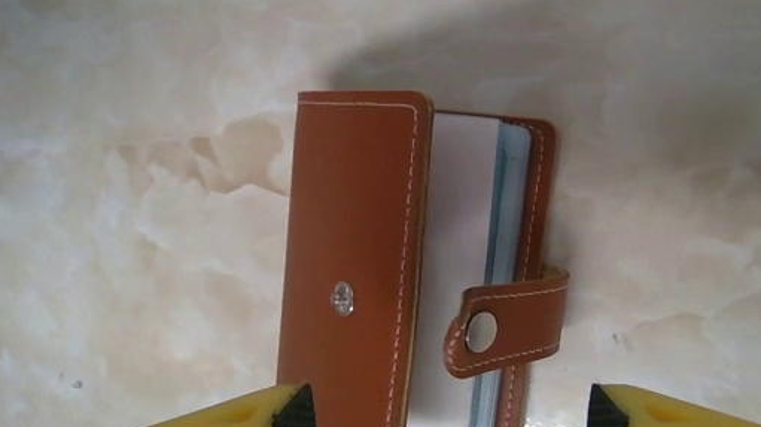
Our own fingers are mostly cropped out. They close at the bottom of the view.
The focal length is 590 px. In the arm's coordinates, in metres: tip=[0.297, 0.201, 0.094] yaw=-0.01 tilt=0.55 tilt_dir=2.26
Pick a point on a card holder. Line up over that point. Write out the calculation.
Card holder: at (364, 142)
Spot straight below the gripper: (532, 326)
Offset right in the image: about -0.037 m
Offset up in the image: about 0.046 m
Image right, in the arm's axes = (cos(yaw), sin(yaw)) = (cos(-0.01), sin(-0.01)) = (1.000, -0.010)
Image up, in the arm's axes = (-sin(yaw), cos(yaw)) = (0.010, 1.000)
Move = offset right * image right + offset up * image up = -0.037 * (1.000, -0.010) + 0.046 * (0.010, 1.000) = (-0.037, 0.046) m
Goal = tip + move = (0.297, 0.201) + (-0.037, 0.046) = (0.260, 0.247) m
Distance to move = sqrt((-0.037)^2 + 0.046^2) = 0.059 m
Lined up already (within 0.02 m)? 0.059 >= 0.02, so no
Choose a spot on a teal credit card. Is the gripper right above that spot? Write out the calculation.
Teal credit card: at (513, 159)
Spot straight below the gripper: (532, 326)
Offset right in the image: about -0.008 m
Offset up in the image: about 0.041 m
Image right, in the arm's axes = (cos(yaw), sin(yaw)) = (cos(-0.01), sin(-0.01)) = (1.000, -0.010)
Image up, in the arm's axes = (-sin(yaw), cos(yaw)) = (0.010, 1.000)
Move = offset right * image right + offset up * image up = -0.008 * (1.000, -0.010) + 0.041 * (0.010, 1.000) = (-0.008, 0.041) m
Goal = tip + move = (0.297, 0.201) + (-0.008, 0.041) = (0.289, 0.242) m
Distance to move = sqrt((-0.008)^2 + 0.041^2) = 0.042 m
Lined up (within 0.02 m)? 0.042 >= 0.02, so no
